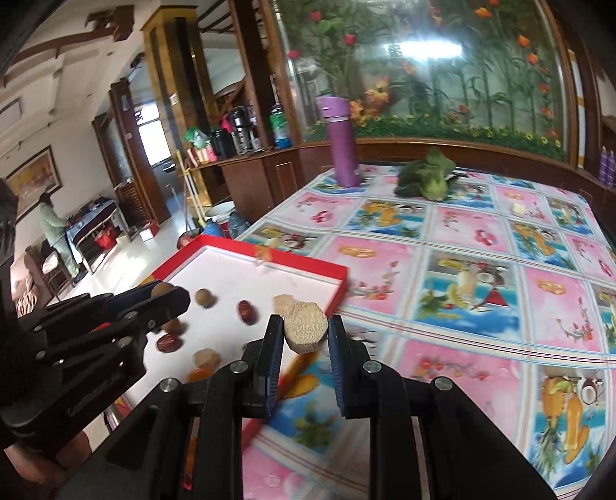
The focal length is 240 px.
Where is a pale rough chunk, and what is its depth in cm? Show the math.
Pixel: (304, 320)
Endpoints: (306, 302), (306, 352)
Span in the image = 352 - 302 = 50 px
Physical span ≈ 2.6 cm
Distance from the camera = focal length · physical span / span in the image = 240 · 2.6 / 50 = 12.5 cm
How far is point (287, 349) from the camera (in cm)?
21.2
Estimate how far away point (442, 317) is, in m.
0.205
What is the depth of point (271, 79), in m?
1.318
